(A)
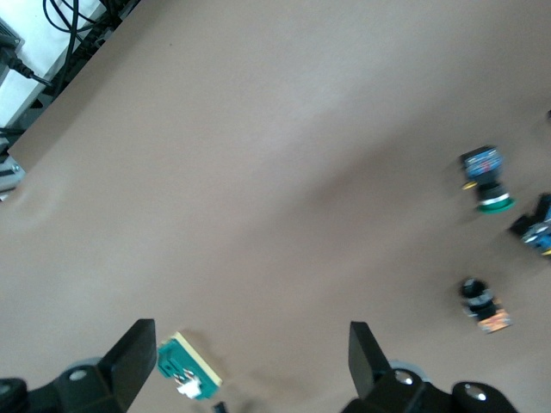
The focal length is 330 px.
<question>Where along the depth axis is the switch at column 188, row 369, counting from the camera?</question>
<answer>55.2 centimetres</answer>
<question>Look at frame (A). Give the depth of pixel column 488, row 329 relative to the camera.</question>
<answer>44.8 centimetres</answer>
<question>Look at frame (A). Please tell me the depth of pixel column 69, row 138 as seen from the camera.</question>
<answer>50.1 centimetres</answer>
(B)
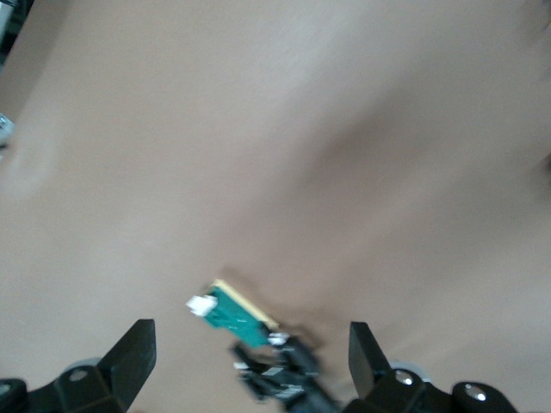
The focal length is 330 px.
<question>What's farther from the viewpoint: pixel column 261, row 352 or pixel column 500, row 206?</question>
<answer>Pixel column 261, row 352</answer>
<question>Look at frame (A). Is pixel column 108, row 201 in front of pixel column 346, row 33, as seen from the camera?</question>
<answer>No</answer>
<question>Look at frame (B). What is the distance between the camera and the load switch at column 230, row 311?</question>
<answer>48.1 centimetres</answer>
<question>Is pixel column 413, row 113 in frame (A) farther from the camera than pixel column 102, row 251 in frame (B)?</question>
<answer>No</answer>
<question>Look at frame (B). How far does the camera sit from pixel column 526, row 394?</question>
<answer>51.5 centimetres</answer>
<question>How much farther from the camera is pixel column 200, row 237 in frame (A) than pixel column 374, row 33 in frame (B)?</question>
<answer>15.9 centimetres</answer>
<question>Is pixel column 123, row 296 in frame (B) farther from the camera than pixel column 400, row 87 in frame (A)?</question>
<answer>Yes</answer>
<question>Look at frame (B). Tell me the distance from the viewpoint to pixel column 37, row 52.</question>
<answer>41.3 centimetres</answer>
